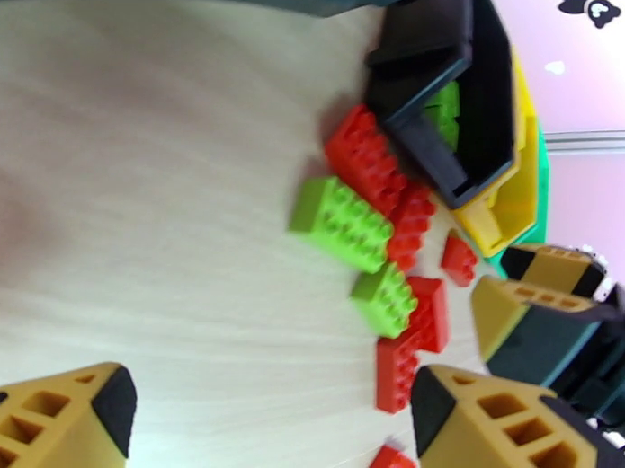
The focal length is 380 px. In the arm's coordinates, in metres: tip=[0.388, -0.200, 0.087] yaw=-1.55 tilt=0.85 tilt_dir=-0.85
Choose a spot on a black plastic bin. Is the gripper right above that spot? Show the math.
Black plastic bin: pixel (442, 36)
Where the gripper would land: (153, 320)
Error right in the image ≈ 0.144 m
Error up in the image ≈ 0.154 m
Image right, in the arm's axes = (cos(yaw), sin(yaw)) = (cos(-1.55), sin(-1.55)) = (0.021, -1.000)
Image up, in the arm's axes = (-sin(yaw), cos(yaw)) = (1.000, 0.021)
Move = error right × image right + error up × image up = 0.144 × (0.021, -1.000) + 0.154 × (1.000, 0.021) = (0.157, -0.141) m
Goal = tip + move = (0.388, -0.200) + (0.157, -0.141) = (0.545, -0.341) m
Length of the move = √(0.157² + (-0.141)²) = 0.211 m
Lined up (within 0.02 m)? 0.211 ≥ 0.02, so no
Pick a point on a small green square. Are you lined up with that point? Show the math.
Small green square: pixel (383, 298)
Where the gripper would land: (153, 320)
Error right in the image ≈ 0.137 m
Error up in the image ≈ -0.007 m (measured in the arm's xy plane; from this camera angle, the point appears above the landing spot)
Image right, in the arm's axes = (cos(yaw), sin(yaw)) = (cos(-1.55), sin(-1.55)) = (0.021, -1.000)
Image up, in the arm's axes = (-sin(yaw), cos(yaw)) = (1.000, 0.021)
Move = error right × image right + error up × image up = 0.137 × (0.021, -1.000) + (-0.007) × (1.000, 0.021) = (-0.004, -0.137) m
Goal = tip + move = (0.388, -0.200) + (-0.004, -0.137) = (0.384, -0.337) m
Length of the move = √((-0.004)² + (-0.137)²) = 0.137 m
Lined up (within 0.02 m)? 0.137 ≥ 0.02, so no
